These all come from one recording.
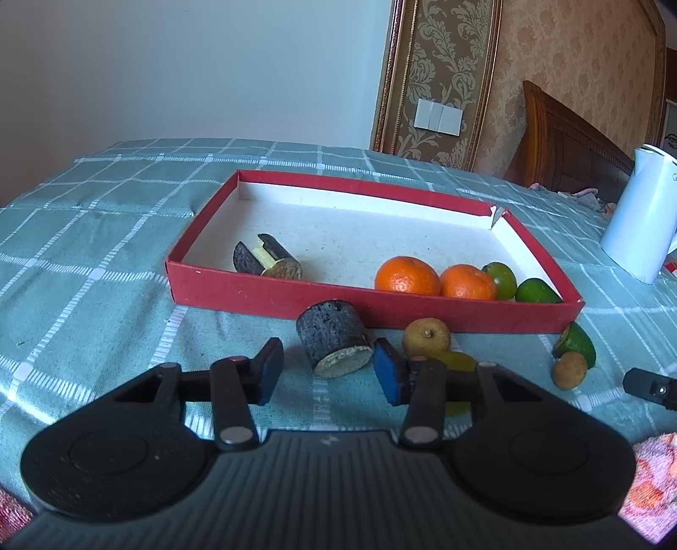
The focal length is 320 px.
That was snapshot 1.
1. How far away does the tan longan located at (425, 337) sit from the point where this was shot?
roughly 6.5 in
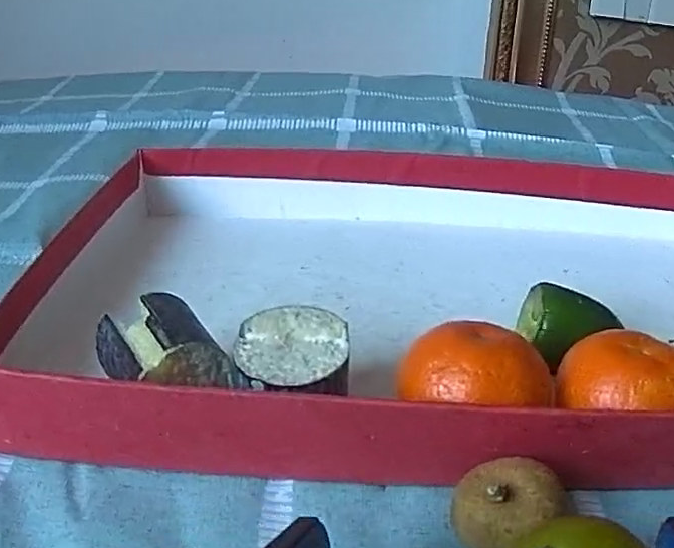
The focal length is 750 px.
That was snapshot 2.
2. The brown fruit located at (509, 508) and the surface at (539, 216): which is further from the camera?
the surface at (539, 216)
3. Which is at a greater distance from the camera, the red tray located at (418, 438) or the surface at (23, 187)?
the surface at (23, 187)
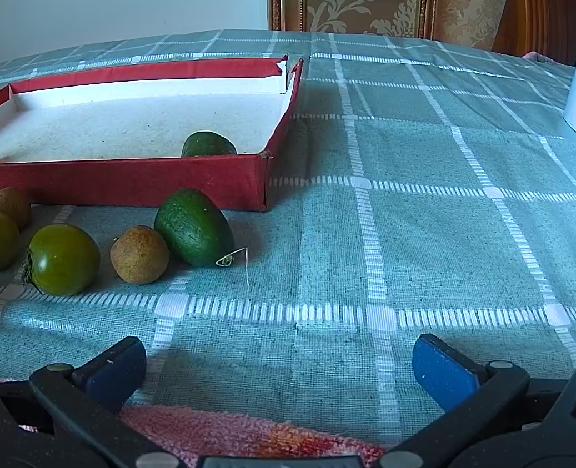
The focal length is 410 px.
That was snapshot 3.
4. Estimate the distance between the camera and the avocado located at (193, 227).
roughly 7.2 in
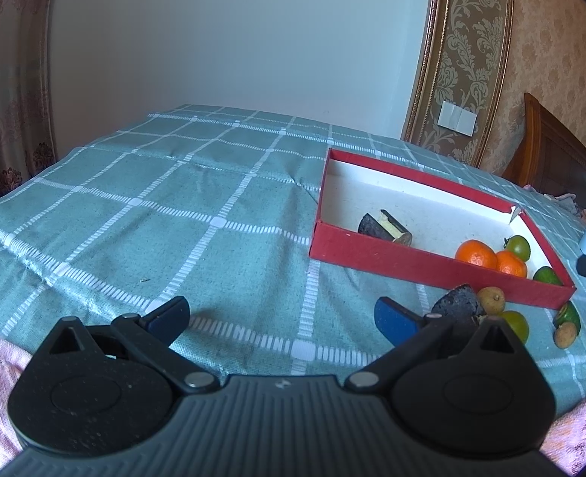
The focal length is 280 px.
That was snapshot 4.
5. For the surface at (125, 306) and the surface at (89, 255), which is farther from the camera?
the surface at (89, 255)
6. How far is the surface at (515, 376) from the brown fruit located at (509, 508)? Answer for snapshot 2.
roughly 1.6 in
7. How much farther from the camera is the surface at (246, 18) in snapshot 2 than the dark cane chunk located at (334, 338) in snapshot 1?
27.7 in
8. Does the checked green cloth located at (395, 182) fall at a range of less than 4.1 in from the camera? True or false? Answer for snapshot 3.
false
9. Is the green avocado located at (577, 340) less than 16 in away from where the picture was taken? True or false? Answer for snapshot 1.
true
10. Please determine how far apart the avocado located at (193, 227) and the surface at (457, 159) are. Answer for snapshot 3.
roughly 8.1 in
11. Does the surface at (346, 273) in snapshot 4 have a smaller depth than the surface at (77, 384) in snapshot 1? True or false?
false
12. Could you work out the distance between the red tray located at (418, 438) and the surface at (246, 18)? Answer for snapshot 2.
roughly 29.7 in
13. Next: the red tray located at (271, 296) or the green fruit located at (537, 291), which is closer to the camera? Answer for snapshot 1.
the red tray
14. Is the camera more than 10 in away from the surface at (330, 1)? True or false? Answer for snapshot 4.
true
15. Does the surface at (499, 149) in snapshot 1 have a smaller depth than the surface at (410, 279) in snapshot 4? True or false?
false
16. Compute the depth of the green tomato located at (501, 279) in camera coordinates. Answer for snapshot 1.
roughly 8.7 in
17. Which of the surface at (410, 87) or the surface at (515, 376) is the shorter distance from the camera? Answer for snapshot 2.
the surface at (515, 376)
